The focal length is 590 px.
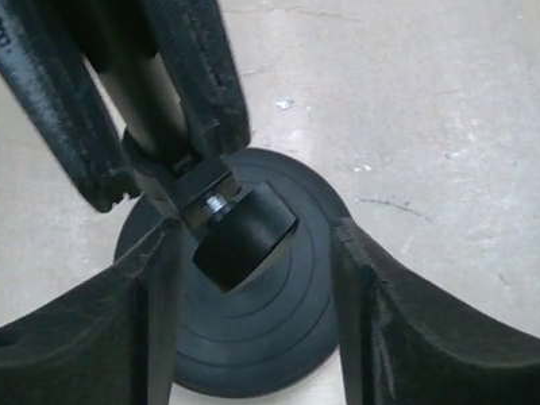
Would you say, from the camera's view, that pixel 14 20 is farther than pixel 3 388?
Yes

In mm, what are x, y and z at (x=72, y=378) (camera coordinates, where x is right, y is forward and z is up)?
(-21, 62, -18)

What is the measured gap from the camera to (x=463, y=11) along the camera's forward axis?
0.308m

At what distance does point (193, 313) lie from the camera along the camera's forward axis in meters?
0.254

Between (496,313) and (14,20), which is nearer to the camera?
(14,20)

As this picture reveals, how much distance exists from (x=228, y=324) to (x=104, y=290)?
0.160 metres

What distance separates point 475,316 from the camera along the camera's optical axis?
0.088 m

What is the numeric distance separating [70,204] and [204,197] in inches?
7.15

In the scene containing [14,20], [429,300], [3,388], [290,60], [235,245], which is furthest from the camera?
[290,60]

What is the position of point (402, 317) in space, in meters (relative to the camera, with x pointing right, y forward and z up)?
(0.019, 0.085, -0.016)

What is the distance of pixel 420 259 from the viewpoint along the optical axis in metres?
0.268

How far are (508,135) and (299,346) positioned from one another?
0.468 feet

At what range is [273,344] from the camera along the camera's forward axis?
0.250m

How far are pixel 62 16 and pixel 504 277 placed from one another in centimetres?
23.3

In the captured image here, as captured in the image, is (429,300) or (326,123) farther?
(326,123)

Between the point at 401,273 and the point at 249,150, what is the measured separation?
0.186 meters

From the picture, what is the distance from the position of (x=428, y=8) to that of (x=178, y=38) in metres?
0.263

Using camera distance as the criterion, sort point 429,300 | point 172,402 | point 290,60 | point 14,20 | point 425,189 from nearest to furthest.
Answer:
point 14,20, point 429,300, point 172,402, point 425,189, point 290,60

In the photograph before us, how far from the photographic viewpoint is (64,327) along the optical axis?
0.081 metres

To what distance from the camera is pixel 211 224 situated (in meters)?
0.129

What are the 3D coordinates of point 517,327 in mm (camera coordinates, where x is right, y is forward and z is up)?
(106, 256, -53)

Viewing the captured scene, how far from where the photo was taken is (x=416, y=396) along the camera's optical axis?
0.220 feet

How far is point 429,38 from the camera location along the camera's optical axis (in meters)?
0.304
